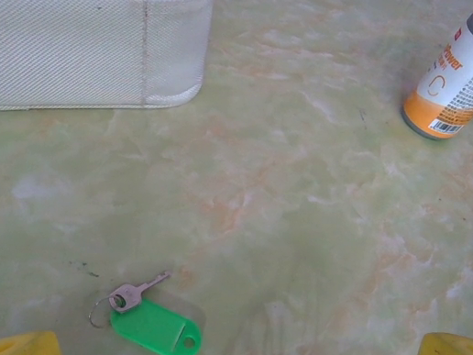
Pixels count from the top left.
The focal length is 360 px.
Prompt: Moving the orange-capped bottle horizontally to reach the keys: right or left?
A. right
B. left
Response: B

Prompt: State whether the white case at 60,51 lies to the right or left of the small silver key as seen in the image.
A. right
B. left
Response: B

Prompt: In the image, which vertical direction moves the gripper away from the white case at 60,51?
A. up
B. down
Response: B

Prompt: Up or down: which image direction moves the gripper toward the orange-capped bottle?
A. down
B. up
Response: B

